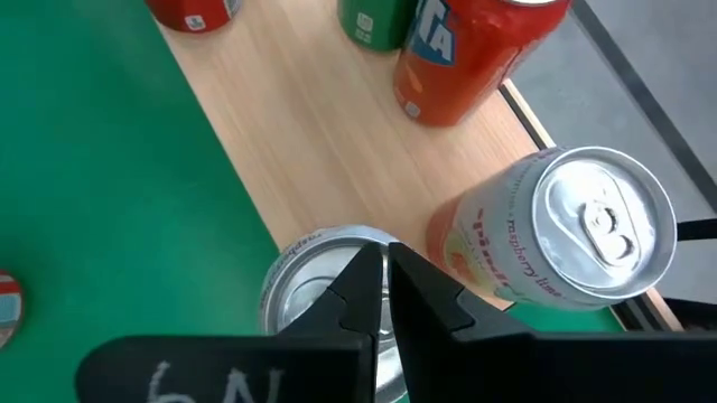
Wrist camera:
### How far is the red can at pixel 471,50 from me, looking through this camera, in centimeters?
16.9

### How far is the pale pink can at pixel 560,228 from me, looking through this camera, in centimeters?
12.7

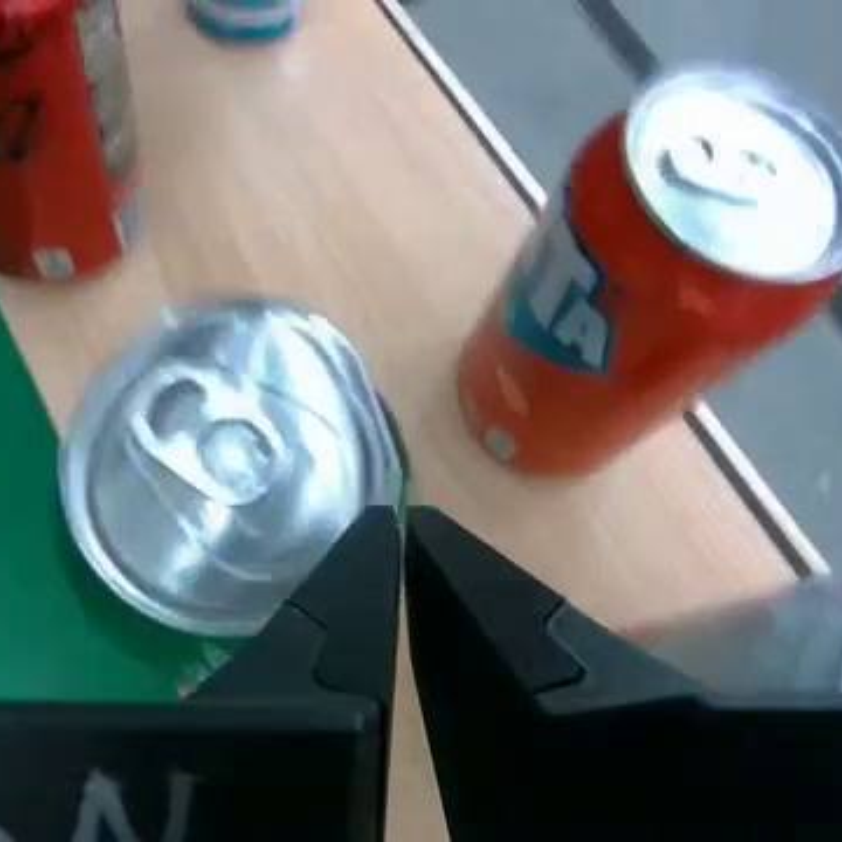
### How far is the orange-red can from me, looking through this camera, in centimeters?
15.2

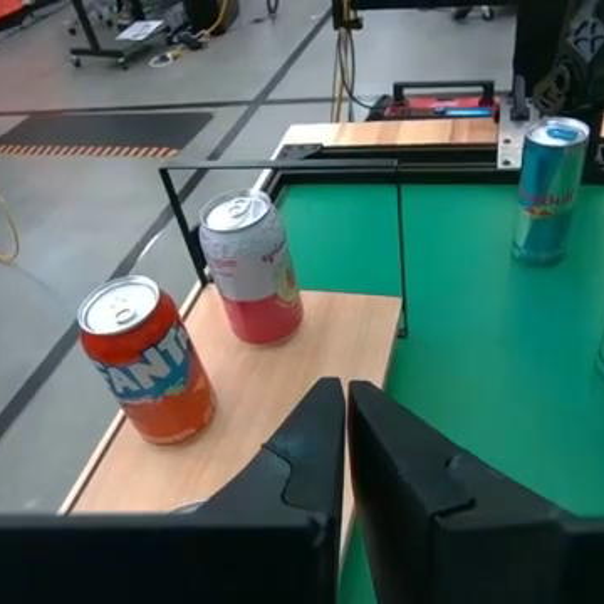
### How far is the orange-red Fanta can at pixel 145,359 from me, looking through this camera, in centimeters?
34.4

